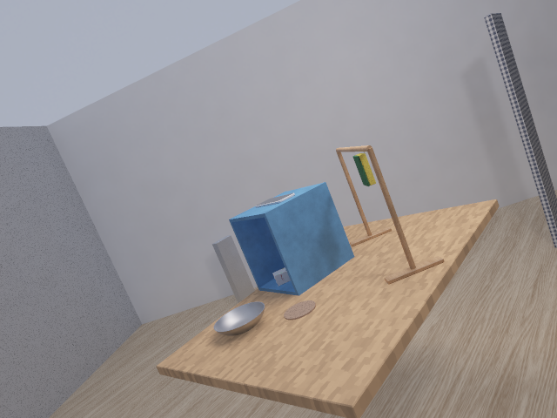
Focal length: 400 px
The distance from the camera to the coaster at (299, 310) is one hundred thirteen centimetres.
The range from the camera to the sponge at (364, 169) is one hundred eleven centimetres.
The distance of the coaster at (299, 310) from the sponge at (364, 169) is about forty-three centimetres.
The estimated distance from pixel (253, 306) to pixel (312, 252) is twenty-five centimetres.
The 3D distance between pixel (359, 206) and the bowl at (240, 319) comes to sixty centimetres.
